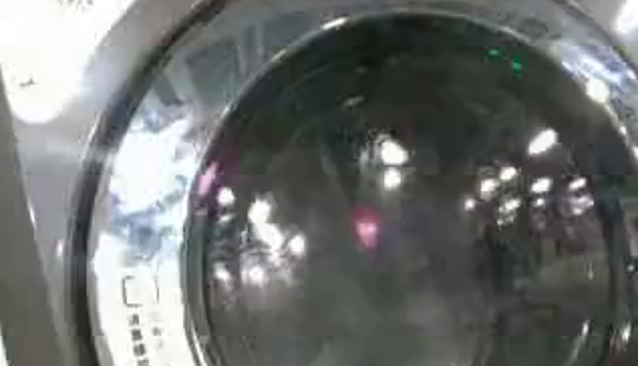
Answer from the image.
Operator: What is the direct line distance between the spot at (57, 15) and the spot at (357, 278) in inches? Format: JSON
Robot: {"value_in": 12.4}
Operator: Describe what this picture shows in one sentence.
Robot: A blurry close-up shows the round, dark glass door of what looks like a front-loading washing machine, with bright lights reflected in it and a label on its shiny rim.
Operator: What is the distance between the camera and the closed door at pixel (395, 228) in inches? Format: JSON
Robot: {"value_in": 23.5}
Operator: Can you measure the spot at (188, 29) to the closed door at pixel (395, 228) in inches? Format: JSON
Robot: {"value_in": 9.3}
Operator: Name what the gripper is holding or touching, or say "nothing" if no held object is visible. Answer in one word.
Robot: Nothing
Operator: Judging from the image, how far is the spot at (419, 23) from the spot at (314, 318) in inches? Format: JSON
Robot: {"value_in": 10.9}
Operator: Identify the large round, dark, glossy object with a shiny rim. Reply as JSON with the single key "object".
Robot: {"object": "washing machine door"}
